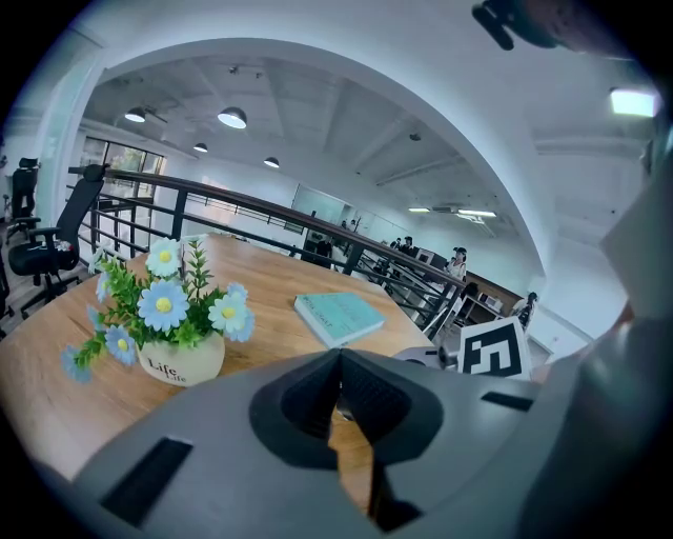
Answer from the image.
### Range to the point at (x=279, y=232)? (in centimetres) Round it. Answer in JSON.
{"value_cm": 550}

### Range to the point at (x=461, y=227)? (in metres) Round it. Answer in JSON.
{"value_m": 4.43}

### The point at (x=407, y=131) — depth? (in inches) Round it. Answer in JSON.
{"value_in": 100}

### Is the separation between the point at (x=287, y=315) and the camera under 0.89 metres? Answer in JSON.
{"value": true}

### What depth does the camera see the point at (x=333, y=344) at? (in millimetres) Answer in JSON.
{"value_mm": 308}

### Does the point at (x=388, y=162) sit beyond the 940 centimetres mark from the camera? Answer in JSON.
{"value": false}

